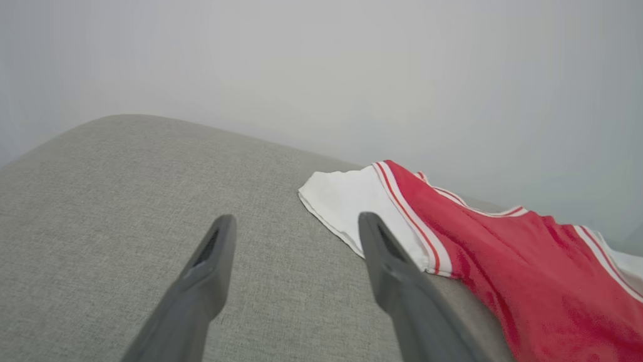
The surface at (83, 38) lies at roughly 46.7 centimeters from the camera.
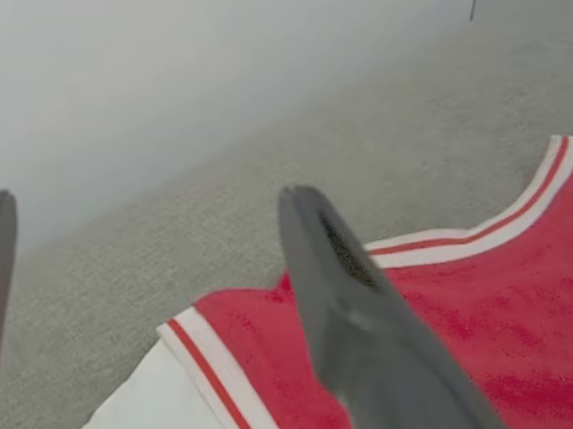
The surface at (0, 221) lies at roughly 9.2 centimeters from the camera.
